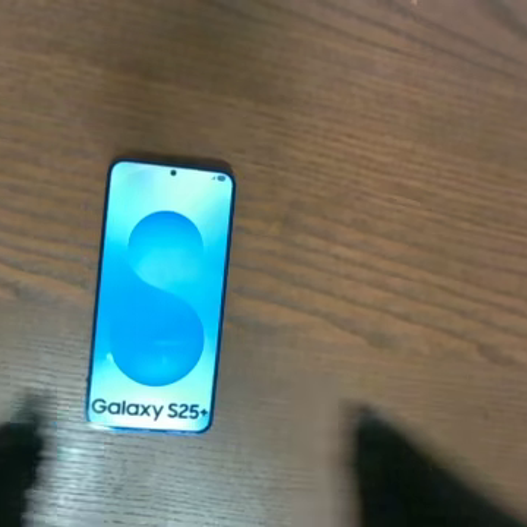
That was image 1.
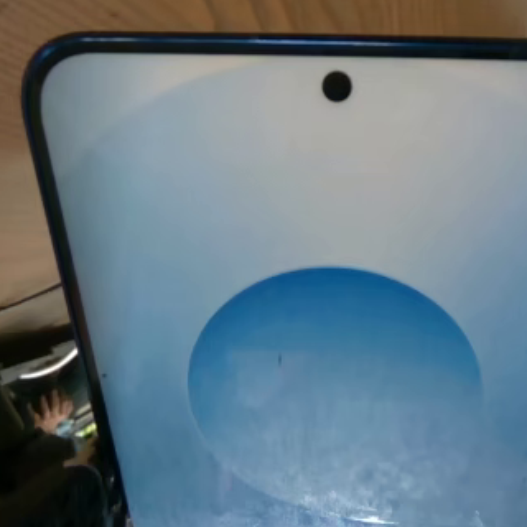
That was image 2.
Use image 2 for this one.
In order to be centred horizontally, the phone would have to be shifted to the left.
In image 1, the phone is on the left.
